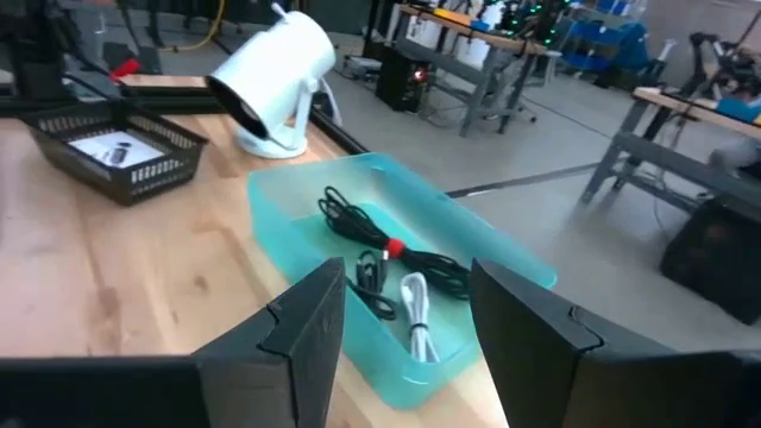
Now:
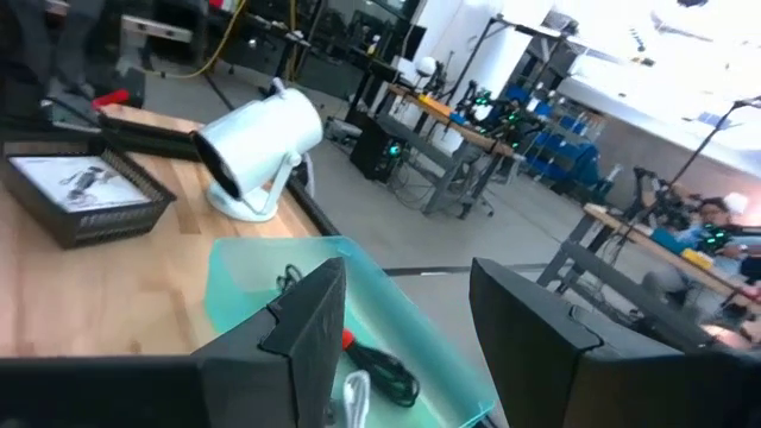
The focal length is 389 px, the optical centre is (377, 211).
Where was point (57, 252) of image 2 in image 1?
[116, 211]
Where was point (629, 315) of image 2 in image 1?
[697, 199]
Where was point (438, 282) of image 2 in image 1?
[487, 199]
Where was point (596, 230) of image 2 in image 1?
[650, 114]
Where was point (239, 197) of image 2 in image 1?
[267, 137]
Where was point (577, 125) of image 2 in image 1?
[617, 5]
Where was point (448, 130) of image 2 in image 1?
[472, 41]
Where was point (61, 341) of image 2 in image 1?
[135, 284]
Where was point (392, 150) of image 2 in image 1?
[417, 75]
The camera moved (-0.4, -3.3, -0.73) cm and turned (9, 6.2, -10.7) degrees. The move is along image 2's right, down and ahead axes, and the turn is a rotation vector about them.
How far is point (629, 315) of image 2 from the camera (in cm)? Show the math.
Match in image 1: (697, 199)
Lens distortion: small
With the camera's turn undone = (697, 199) rotated by (-9, -6.2, 10.7) degrees = (629, 311)
Parallax in y = 311 − 315 = -4 px, too small to triangulate
Depth by eye ≈ 264.4 cm
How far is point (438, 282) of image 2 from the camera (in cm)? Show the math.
Match in image 1: (487, 199)
Lens distortion: small
With the camera's turn undone = (487, 199) rotated by (-9, -6.2, 10.7) degrees = (438, 276)
Parallax in y = 276 − 282 = -6 px, too small to triangulate
Depth by eye ≈ 250.0 cm
